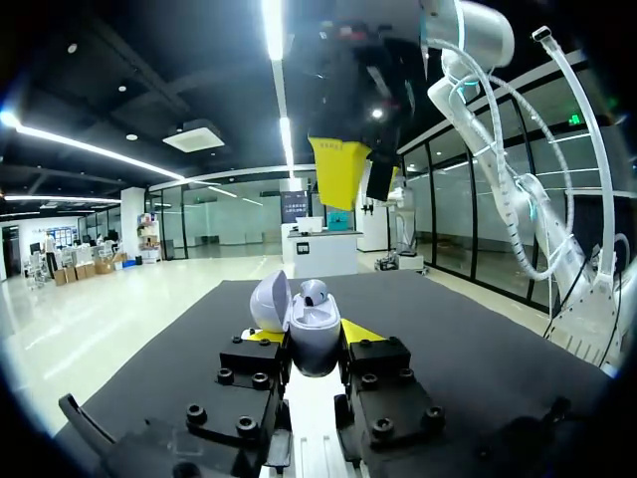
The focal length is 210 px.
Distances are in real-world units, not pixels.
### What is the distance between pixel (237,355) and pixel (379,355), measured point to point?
0.06 m

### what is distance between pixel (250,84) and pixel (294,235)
2.04 m

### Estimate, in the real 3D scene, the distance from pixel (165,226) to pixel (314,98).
4.86 m

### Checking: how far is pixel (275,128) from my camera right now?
3.12 m

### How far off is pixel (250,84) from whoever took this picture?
1.88 m

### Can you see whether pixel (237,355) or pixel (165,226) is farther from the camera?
Pixel (165,226)

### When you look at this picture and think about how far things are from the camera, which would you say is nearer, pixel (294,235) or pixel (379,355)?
Pixel (379,355)

